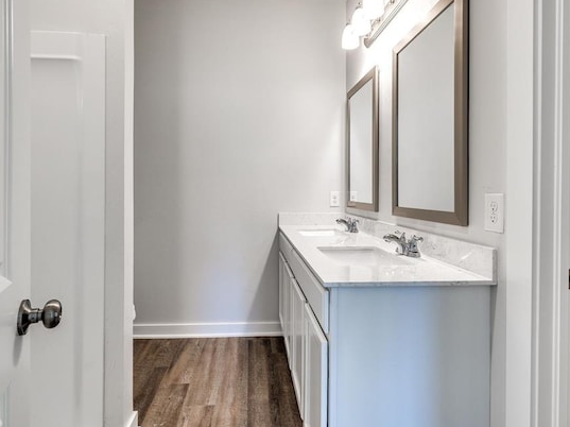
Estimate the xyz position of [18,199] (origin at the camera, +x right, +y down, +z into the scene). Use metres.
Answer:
(-0.46, -0.02, 0.58)

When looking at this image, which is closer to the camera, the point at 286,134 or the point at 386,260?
the point at 386,260

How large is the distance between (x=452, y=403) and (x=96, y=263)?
139cm

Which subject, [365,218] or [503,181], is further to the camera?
[365,218]

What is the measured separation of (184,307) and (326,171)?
1524mm

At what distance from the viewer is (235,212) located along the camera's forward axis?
106 inches

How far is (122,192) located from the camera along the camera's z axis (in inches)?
56.0

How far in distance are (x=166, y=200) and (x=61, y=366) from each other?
1.43 m

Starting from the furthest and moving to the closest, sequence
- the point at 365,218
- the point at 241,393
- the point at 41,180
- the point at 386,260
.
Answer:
the point at 365,218
the point at 241,393
the point at 386,260
the point at 41,180

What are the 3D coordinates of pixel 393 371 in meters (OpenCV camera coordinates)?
(0.34, 0.49, 1.13)

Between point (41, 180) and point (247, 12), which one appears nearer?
point (41, 180)

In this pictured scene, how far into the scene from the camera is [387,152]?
1.97 meters

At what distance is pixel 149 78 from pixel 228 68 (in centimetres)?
60

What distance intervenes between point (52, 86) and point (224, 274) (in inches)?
68.6

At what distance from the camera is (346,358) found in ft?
3.63

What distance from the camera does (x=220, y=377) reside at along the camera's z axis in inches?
82.6

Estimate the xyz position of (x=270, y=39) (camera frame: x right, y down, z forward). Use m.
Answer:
(-0.12, -1.35, 2.64)

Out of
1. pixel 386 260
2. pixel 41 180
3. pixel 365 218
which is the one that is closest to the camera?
pixel 41 180

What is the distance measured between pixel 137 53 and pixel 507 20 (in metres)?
2.39

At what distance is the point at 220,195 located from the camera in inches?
105

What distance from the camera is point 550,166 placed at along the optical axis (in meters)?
0.98

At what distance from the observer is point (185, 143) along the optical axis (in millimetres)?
2612

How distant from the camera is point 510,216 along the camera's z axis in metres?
1.06
